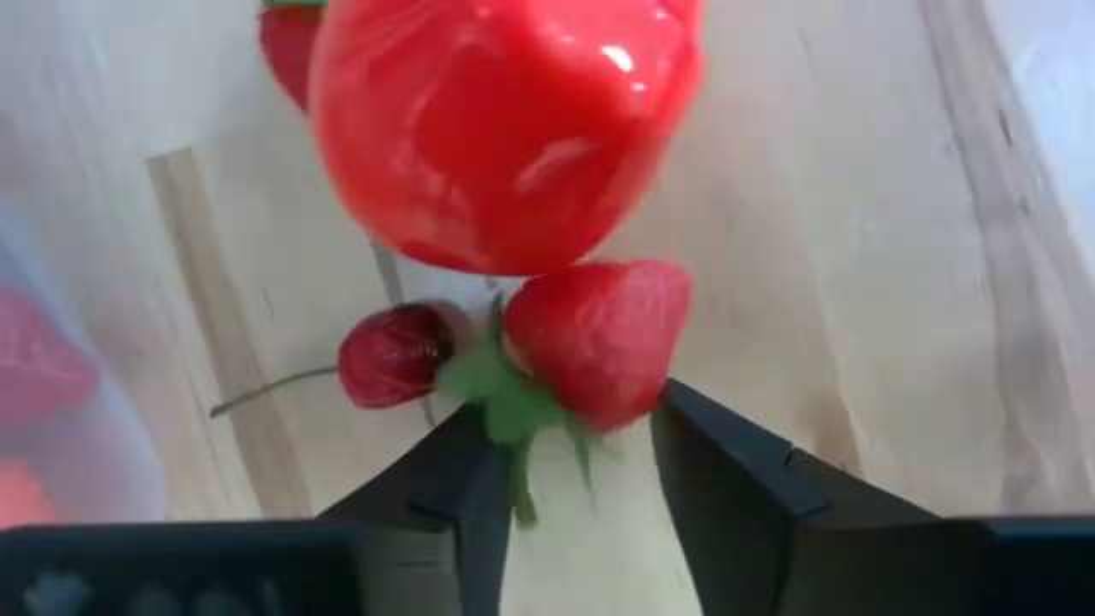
### Which side of the glossy red fruit near <594, 317> is the red strawberry near <291, 28> not on, left or right?
Right.

### The arm sets a ruler down so it separates the red strawberry near <291, 28> from the glossy red fruit near <594, 317>. Which side of the ruler is the glossy red fruit near <594, 317> on in the image, right or left?
Right.

